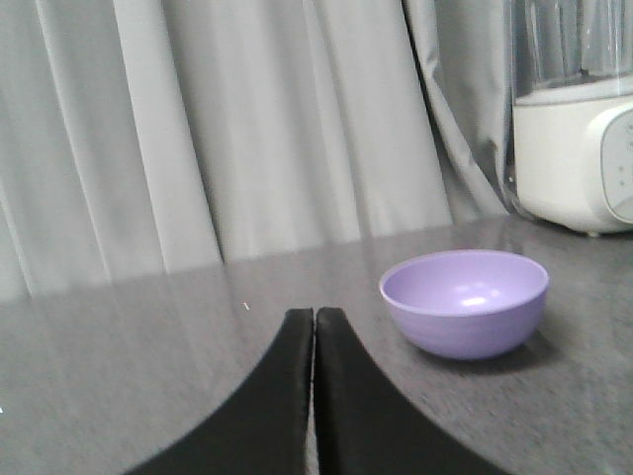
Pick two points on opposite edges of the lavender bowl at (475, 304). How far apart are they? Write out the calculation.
True size ≈ 11.6 cm
Opposite edges: (387, 304), (543, 304)
Apparent size = 543 - 387 = 156 px
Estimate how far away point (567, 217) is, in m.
0.612
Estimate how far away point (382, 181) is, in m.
0.789
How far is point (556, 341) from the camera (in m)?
0.391
